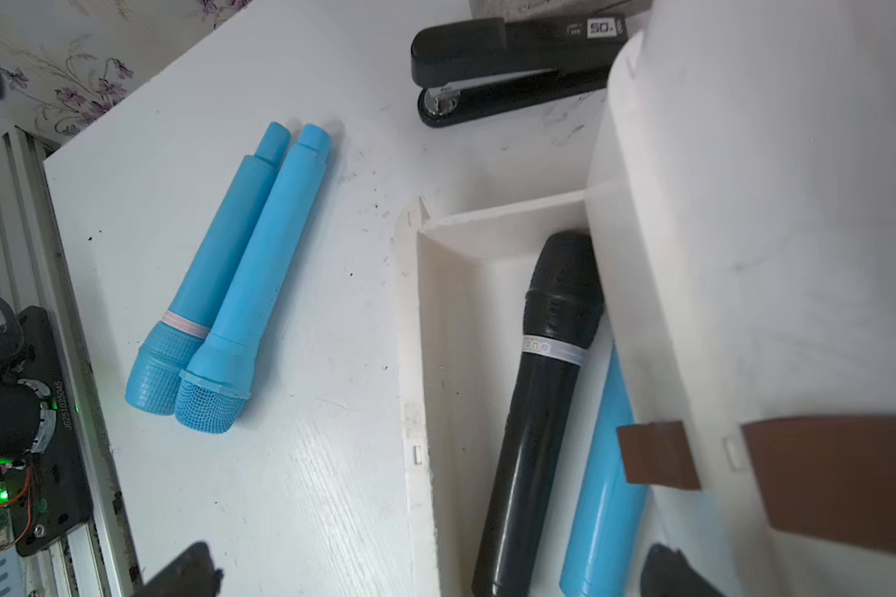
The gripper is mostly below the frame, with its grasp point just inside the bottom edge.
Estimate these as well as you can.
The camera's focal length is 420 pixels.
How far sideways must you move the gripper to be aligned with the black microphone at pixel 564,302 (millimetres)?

Close to 79mm right.

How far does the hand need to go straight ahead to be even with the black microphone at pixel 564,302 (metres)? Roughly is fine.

About 0.16m, forward only.

